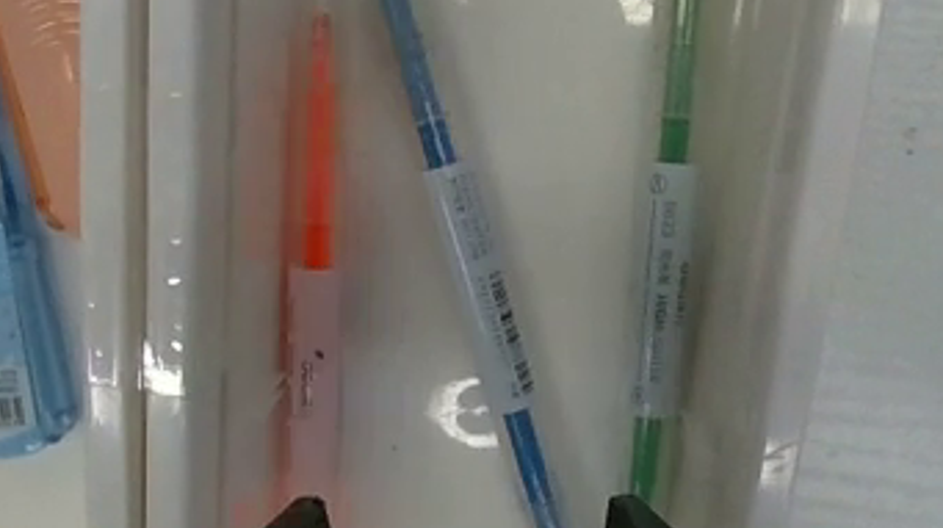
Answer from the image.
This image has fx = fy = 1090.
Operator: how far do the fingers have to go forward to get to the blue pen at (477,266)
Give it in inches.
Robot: 2.6 inches
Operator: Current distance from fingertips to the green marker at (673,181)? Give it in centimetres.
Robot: 7.8 centimetres
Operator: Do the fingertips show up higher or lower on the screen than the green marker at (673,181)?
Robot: Lower
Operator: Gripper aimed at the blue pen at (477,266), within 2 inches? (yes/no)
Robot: Yes
